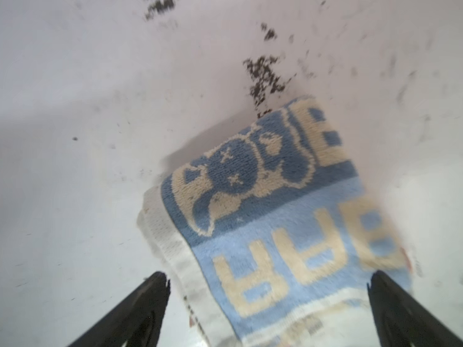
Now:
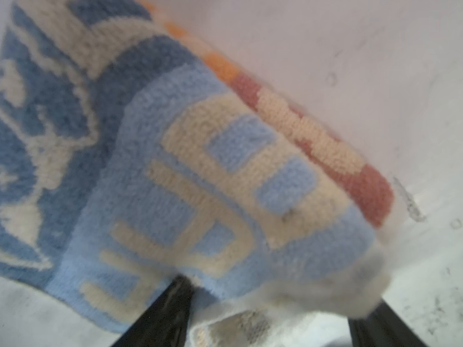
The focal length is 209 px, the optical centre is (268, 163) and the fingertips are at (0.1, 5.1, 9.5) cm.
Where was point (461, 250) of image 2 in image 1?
[438, 301]
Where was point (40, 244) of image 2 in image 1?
[221, 220]
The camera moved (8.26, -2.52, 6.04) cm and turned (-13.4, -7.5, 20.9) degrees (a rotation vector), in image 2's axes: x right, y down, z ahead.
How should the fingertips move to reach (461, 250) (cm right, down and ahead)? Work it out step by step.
Match in image 1: (438, 301)
Lens distortion: small, but non-square pixels can throw off triangulation
Depth ≈ 7.7 cm
Right of the camera ≈ 7.2 cm
Down from the camera ≈ 3.0 cm
From the fingertips = (right, down, depth) − fingertips = (7.2, 3.0, 7.7) − (0.1, 5.1, 9.5) = (7.1, -2.1, -1.8) cm
Is that point where the fingertips would close? no
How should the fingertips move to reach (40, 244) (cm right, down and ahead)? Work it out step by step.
Match in image 1: (221, 220)
Lens distortion: small
With the camera's turn undone = (221, 220) rotated by (13.4, 7.5, -20.9) degrees = (263, 178)
Disparity in x = 263 − 40 = 223 px
Pixels from centre = 263 − 268 = -5 px
Depth = (focal length × move right − pixels from centre × move ahead) / disparity = (209 × 8.26 − (-5) × 6.04) / 223 = (1726.34 − (-30.2)) / 223 = 1756.54 / 223 = 7.9 cm
Right of the camera ≈ -8.7 cm
Down from the camera ≈ 2.9 cm
From the fingertips = (right, down, depth) − fingertips = (-8.7, 2.9, 7.9) − (0.1, 5.1, 9.5) = (-8.8, -2.2, -1.6) cm
Is that point where the fingertips would close? no
